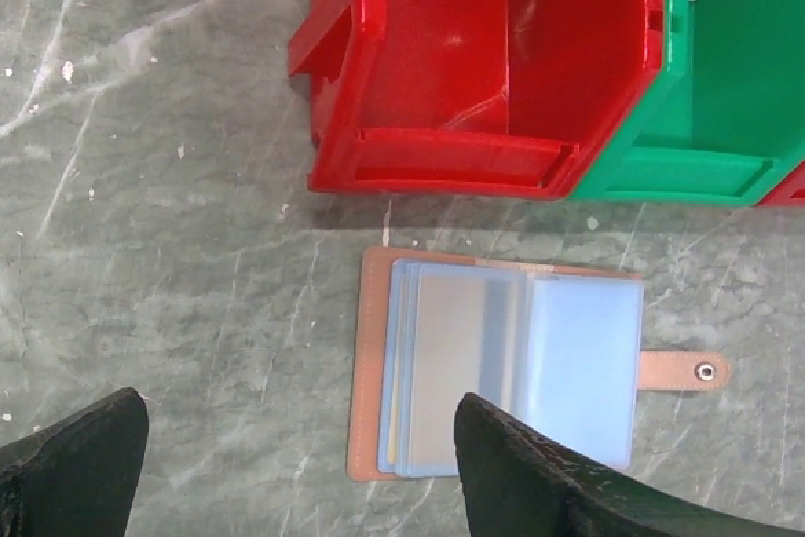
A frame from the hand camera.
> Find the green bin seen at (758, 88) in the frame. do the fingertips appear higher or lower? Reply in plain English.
In the frame, the fingertips appear lower than the green bin seen at (758, 88).
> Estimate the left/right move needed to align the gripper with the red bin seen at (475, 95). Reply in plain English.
Roughly 76 mm right for the red bin seen at (475, 95).
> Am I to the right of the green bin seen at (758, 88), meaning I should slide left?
No
